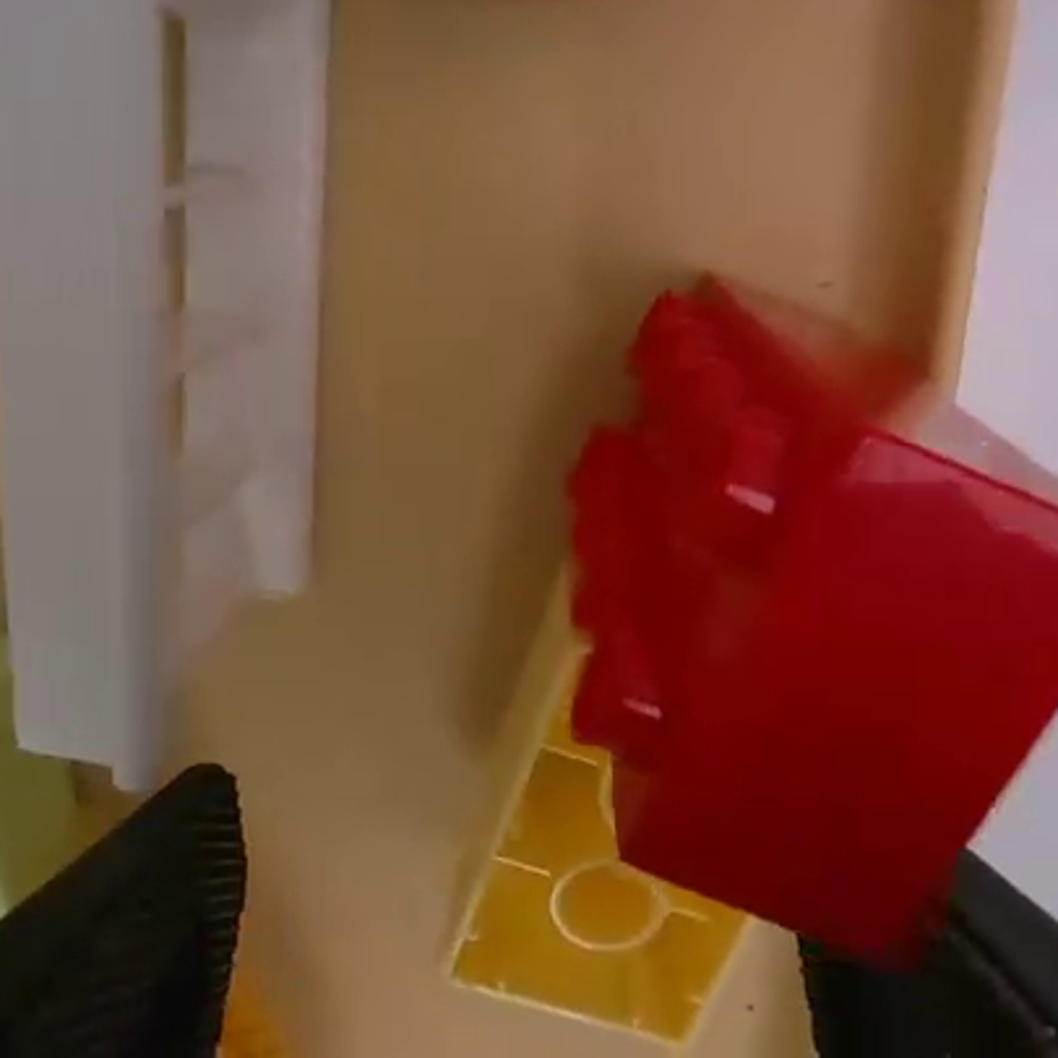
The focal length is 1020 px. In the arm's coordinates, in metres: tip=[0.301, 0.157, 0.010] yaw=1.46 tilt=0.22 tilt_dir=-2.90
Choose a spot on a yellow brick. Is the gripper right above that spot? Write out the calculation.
Yellow brick: pixel (605, 918)
Spot straight below the gripper: (526, 720)
Offset right in the picture ~ 0.009 m
Offset up in the picture ~ -0.027 m
Picture right, in the arm's axes = (cos(yaw), sin(yaw)) = (cos(1.46), sin(1.46)) = (0.111, 0.994)
Picture up, in the arm's axes = (-sin(yaw), cos(yaw)) = (-0.994, 0.111)
Move = offset right * picture right + offset up * picture up = 0.009 * (0.111, 0.994) + (-0.027) * (-0.994, 0.111) = (0.028, 0.006) m
Goal = tip + move = (0.301, 0.157) + (0.028, 0.006) = (0.329, 0.163) m
Distance to move = sqrt(0.028**2 + 0.006**2) = 0.029 m
Lined up (within 0.02 m)? 0.029 >= 0.02, so no
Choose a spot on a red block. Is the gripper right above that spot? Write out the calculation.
Red block: pixel (879, 681)
Spot straight below the gripper: (526, 720)
Offset right in the picture ~ 0.024 m
Offset up in the picture ~ 0.028 m
Picture right, in the arm's axes = (cos(yaw), sin(yaw)) = (cos(1.46), sin(1.46)) = (0.111, 0.994)
Picture up, in the arm's axes = (-sin(yaw), cos(yaw)) = (-0.994, 0.111)
Move = offset right * picture right + offset up * picture up = 0.024 * (0.111, 0.994) + 0.028 * (-0.994, 0.111) = (-0.025, 0.027) m
Goal = tip + move = (0.301, 0.157) + (-0.025, 0.027) = (0.276, 0.184) m
Distance to move = sqrt((-0.025)**2 + 0.027**2) = 0.037 m
Lined up (within 0.02 m)? 0.037 >= 0.02, so no
